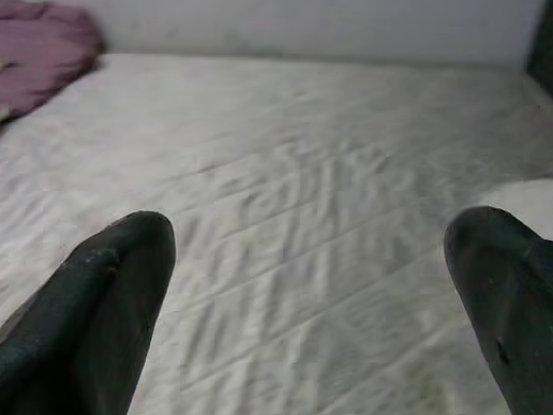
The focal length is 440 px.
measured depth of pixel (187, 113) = 99.1 centimetres
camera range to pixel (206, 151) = 85.5 centimetres
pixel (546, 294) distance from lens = 6.6 centimetres
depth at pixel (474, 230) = 9.0 centimetres
